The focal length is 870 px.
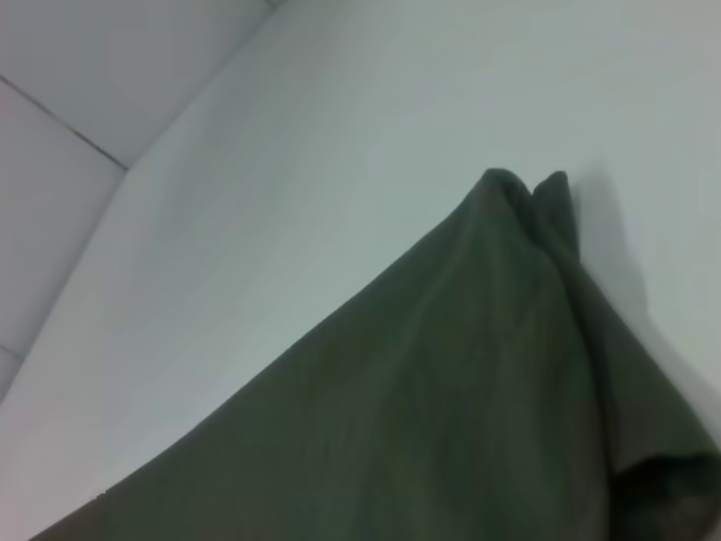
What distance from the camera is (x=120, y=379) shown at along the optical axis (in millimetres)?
733

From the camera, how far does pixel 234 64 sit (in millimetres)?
1238

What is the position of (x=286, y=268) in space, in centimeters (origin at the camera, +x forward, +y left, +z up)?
(57.3, 4.8, 0.1)

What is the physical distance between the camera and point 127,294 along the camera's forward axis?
35.81 inches

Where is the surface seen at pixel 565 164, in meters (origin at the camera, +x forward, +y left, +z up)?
(0.382, -0.090, 0.046)

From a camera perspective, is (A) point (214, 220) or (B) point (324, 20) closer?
(A) point (214, 220)

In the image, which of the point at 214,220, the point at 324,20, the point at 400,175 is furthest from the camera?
the point at 324,20

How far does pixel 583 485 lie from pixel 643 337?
5.5 centimetres

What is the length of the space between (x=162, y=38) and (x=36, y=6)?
0.18 meters

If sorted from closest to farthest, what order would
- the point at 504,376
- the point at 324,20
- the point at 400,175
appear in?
1. the point at 504,376
2. the point at 400,175
3. the point at 324,20

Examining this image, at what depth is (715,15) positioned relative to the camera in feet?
1.18

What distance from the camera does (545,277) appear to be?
0.33 meters

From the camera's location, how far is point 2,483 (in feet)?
2.77

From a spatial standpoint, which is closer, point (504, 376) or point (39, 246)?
point (504, 376)

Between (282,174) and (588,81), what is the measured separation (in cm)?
35.7

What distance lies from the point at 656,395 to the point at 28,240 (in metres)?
1.16

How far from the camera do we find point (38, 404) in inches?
36.58

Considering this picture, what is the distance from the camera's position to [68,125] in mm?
1399

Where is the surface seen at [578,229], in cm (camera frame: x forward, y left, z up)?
(34.9, -8.7, 1.6)

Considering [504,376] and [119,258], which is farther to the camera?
[119,258]

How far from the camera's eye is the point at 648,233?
312mm

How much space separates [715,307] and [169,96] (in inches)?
46.18

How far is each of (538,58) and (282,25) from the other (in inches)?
28.75
